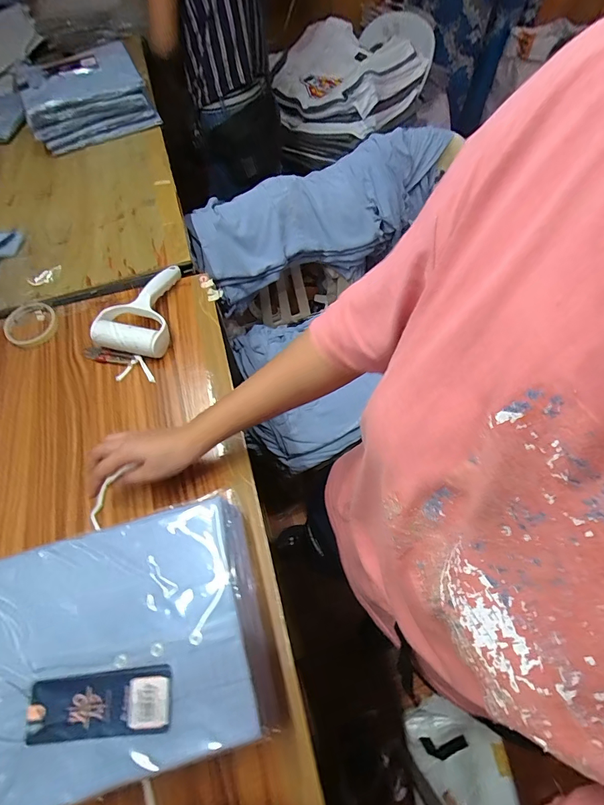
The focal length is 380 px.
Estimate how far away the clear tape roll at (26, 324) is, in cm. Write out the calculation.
Opposite edges: (2, 325), (57, 325)
Physical span ≈ 9.2 cm
Span in pixels = 57 - 2 = 55 px
Depth = focal length · physical span / span in pixels = 380 · 9.2 / 55 = 63.6 cm
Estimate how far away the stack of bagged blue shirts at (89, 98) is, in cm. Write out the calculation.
Opposite edges: (25, 117), (145, 81)
Physical span ≈ 28.5 cm
Span in pixels = √((145 - 25)² + (117 - 81)²) = 125 px
Depth = focal length · physical span / span in pixels = 380 · 28.5 / 125 = 86.6 cm
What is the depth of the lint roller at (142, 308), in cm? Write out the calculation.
Opposite edges: (161, 271), (161, 358)
Physical span ≈ 14.3 cm
Span in pixels = 358 - 271 = 87 px
Depth = focal length · physical span / span in pixels = 380 · 14.3 / 87 = 62.5 cm
